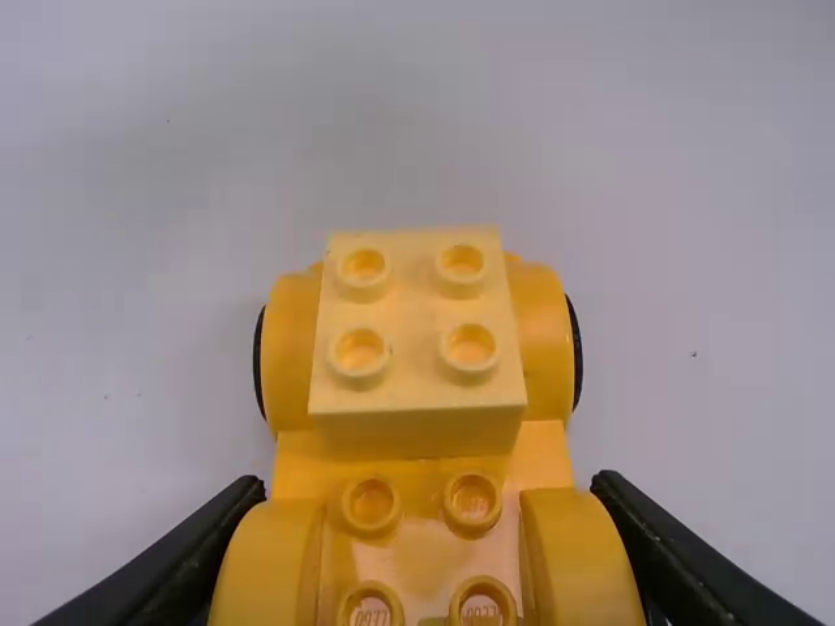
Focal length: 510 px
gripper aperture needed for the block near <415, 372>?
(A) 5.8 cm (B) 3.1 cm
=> B
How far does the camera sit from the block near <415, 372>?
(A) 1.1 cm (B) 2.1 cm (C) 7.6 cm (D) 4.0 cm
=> C
